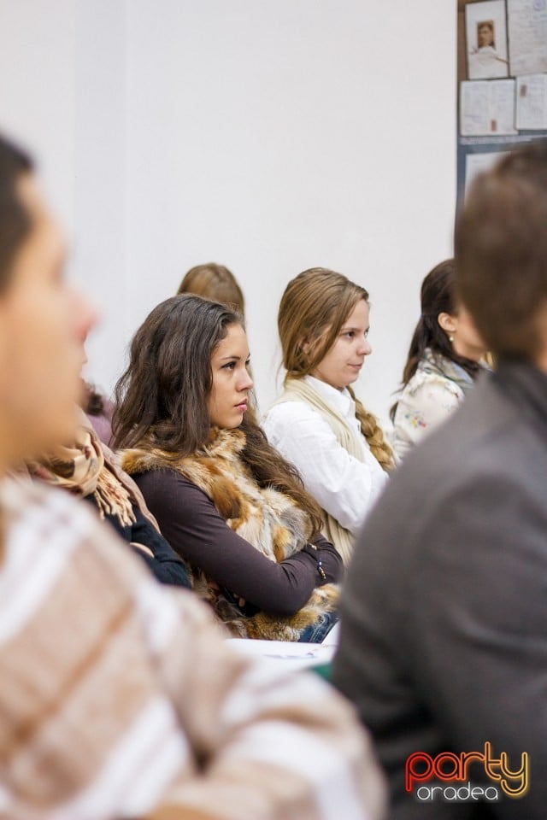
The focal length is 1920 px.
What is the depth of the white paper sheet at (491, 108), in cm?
808.9
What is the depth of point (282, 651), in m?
3.32
